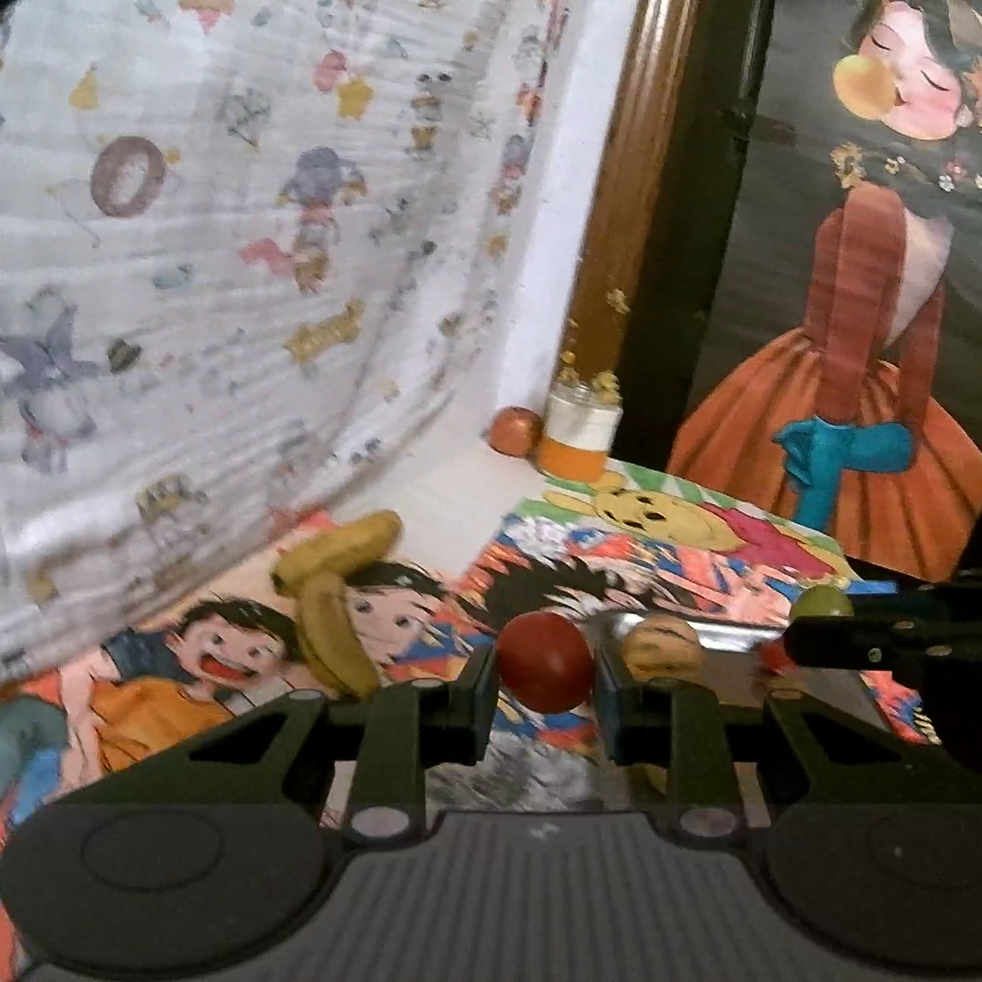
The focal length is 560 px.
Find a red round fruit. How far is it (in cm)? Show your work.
Pixel: (544, 659)
Edge pixels: (544, 612), (546, 714)
Apparent size = sqrt((546 - 544)^2 + (714 - 612)^2) = 102 px
Physical size: about 2.8 cm
Depth = focal length * physical size / apparent size = 560 * 2.8 / 102 = 15.4 cm
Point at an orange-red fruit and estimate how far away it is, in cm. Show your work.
Pixel: (515, 429)
Edge pixels: (507, 455), (522, 408)
Apparent size = sqrt((522 - 507)^2 + (455 - 408)^2) = 49 px
Physical size: about 6.1 cm
Depth = focal length * physical size / apparent size = 560 * 6.1 / 49 = 69.7 cm
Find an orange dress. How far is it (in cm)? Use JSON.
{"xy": [872, 303], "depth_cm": 74.8}
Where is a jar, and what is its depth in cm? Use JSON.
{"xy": [578, 431], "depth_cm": 62.1}
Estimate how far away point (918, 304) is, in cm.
72.3
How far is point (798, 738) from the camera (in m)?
0.08
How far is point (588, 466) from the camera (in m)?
0.64
